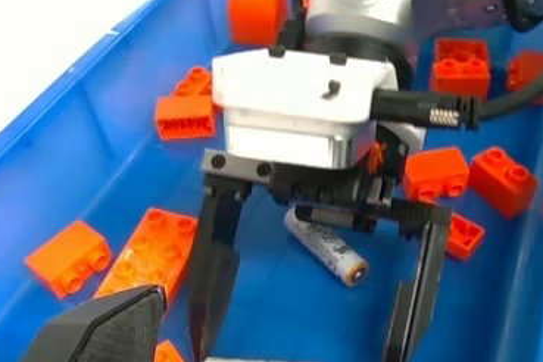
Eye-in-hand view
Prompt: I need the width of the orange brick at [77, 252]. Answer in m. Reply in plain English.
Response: The orange brick at [77, 252] measures 0.030 m across.

